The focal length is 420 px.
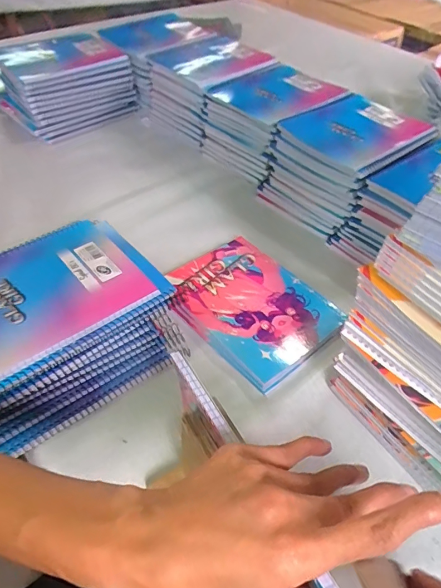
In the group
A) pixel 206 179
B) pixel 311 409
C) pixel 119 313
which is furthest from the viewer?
pixel 206 179

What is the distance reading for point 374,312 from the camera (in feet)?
1.123

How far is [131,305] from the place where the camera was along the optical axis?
411 millimetres

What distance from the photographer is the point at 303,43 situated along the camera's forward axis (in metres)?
1.190

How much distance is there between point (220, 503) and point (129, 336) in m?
0.260

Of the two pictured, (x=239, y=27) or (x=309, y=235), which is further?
(x=239, y=27)

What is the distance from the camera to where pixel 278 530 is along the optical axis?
19.0 centimetres

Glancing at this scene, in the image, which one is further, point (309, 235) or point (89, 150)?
point (89, 150)

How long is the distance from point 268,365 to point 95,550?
289 mm

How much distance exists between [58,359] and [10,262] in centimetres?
13.9

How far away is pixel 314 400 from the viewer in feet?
1.502

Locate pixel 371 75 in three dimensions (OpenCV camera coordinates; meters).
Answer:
(0.459, -0.664, 1.277)

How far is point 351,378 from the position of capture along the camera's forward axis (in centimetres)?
40.6

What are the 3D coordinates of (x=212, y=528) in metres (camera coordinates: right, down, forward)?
(-0.004, 0.110, 0.197)

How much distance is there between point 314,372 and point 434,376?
161mm

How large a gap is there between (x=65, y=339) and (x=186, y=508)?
0.721 ft

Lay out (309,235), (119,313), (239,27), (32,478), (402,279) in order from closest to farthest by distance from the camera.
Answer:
(32,478), (402,279), (119,313), (309,235), (239,27)

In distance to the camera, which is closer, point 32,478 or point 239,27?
point 32,478

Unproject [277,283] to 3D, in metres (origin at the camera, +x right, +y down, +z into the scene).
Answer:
(0.074, -0.013, 0.550)

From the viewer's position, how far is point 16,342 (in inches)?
14.80

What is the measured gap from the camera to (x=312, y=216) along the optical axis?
2.137ft

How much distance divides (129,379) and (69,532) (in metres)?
0.247

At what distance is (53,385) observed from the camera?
410mm
